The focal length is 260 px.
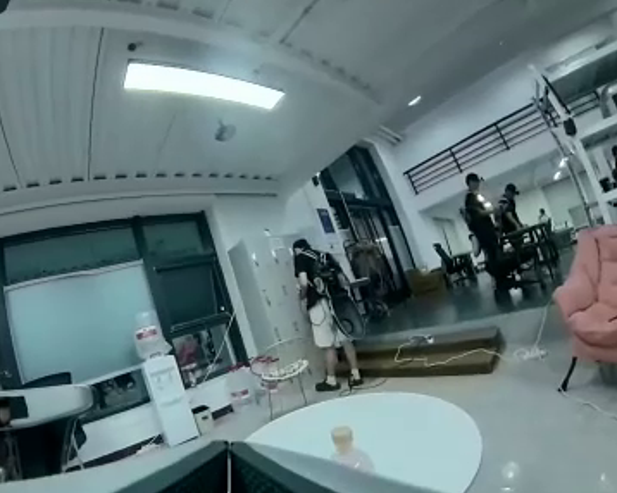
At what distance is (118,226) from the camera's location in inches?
106.55

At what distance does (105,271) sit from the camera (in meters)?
2.392

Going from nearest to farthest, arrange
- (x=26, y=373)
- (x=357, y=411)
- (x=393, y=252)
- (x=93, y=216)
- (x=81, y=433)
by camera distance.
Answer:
(x=357, y=411)
(x=81, y=433)
(x=26, y=373)
(x=93, y=216)
(x=393, y=252)

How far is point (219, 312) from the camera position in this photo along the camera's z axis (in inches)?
123.93

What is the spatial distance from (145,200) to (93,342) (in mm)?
1730

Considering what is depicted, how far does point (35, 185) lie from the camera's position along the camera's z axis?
70.58 inches

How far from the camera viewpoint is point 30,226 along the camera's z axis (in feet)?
6.085

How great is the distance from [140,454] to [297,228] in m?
3.679

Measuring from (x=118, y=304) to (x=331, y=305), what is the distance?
2.310 metres

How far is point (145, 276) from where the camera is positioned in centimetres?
269.1

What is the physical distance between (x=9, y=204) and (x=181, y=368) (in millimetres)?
2660

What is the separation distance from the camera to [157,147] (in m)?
2.406

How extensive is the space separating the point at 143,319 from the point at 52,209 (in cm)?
156.3

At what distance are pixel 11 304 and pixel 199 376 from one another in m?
2.313

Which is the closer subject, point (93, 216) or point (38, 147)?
point (38, 147)

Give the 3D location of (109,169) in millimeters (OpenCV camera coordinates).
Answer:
(-2002, -937, 2290)

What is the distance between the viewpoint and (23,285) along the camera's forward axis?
5.558 feet

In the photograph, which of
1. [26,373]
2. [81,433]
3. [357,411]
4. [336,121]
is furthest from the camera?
[336,121]

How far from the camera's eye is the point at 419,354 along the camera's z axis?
8.298 ft

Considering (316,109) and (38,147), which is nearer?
(38,147)

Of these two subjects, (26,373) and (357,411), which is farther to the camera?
(26,373)

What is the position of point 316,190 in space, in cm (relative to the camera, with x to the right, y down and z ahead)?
(15.5, -102.9, 502.3)

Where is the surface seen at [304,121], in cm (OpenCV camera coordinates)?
(-0.4, -144.2, 307.3)
